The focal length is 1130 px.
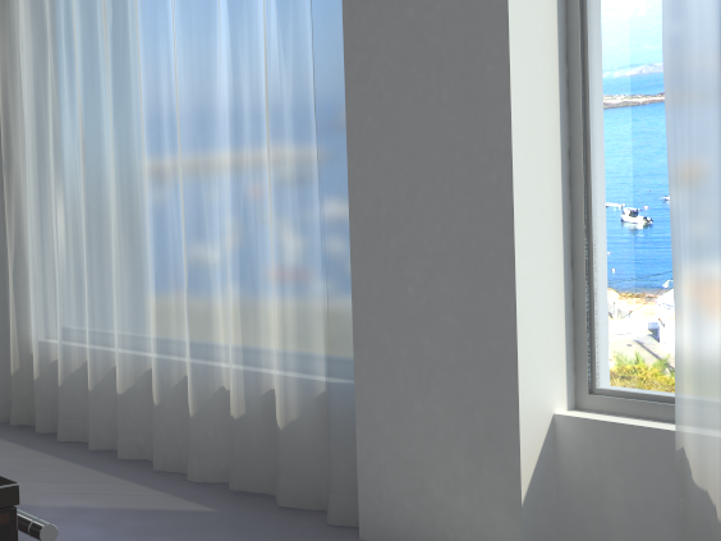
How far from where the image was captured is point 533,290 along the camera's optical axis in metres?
3.38

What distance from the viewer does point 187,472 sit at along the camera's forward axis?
4999 millimetres

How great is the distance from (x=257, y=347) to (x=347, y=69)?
4.08 feet

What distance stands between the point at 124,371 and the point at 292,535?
164 cm

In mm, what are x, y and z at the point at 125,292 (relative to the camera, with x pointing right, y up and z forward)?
(-1103, -102, 5272)

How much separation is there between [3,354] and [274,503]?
2763 millimetres

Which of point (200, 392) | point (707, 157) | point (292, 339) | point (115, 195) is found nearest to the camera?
point (707, 157)

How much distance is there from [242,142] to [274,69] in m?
0.37

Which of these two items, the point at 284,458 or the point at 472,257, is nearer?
the point at 472,257

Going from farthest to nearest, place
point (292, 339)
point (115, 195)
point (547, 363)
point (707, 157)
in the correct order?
point (115, 195) > point (292, 339) > point (547, 363) > point (707, 157)

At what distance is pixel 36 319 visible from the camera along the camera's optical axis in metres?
6.01

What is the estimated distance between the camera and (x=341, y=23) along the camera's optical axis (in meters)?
3.98

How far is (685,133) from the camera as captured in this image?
2.99 metres

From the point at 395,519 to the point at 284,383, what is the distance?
0.77 meters

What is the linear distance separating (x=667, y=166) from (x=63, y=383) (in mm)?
3714

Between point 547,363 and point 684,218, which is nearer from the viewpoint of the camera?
point 684,218

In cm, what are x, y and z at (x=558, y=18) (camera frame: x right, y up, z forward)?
(59, 75, 344)

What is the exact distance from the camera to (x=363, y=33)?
3.79 metres

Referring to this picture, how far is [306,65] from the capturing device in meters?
4.21

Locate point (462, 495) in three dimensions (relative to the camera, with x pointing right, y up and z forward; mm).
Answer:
(314, -698, 3541)

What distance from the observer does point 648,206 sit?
10.8 ft

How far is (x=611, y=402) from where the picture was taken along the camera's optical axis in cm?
340
